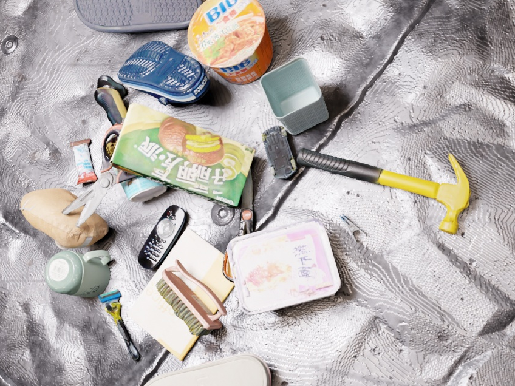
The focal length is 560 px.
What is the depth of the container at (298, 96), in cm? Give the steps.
Opposite edges: (280, 66), (311, 128)
Actual span parallel to the image plane ≈ 12.4 cm
Apparent span = √((311 - 280)² + (128 - 66)²) = 69 px
Depth = focal length × actual span / apparent span = 560 × 12.4 / 69 = 100.6 cm
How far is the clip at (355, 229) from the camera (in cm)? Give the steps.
Opposite edges: (339, 217), (360, 238)
Actual span parallel to the image plane ≈ 5.2 cm
Apparent span = √((360 - 339)² + (238 - 217)²) = 30 px
Depth = focal length × actual span / apparent span = 560 × 5.2 / 30 = 97.1 cm
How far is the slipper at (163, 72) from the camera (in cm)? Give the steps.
Opposite edges: (129, 56), (204, 94)
Actual span parallel to the image plane ≈ 16.6 cm
Apparent span = √((204 - 129)² + (94 - 56)²) = 84 px
Depth = focal length × actual span / apparent span = 560 × 16.6 / 84 = 110.7 cm
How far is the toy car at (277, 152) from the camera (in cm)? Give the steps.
Opposite edges: (272, 126), (287, 179)
Actual span parallel to the image plane ≈ 10.1 cm
Apparent span = √((287 - 272)² + (179 - 126)²) = 55 px
Depth = focal length × actual span / apparent span = 560 × 10.1 / 55 = 102.8 cm
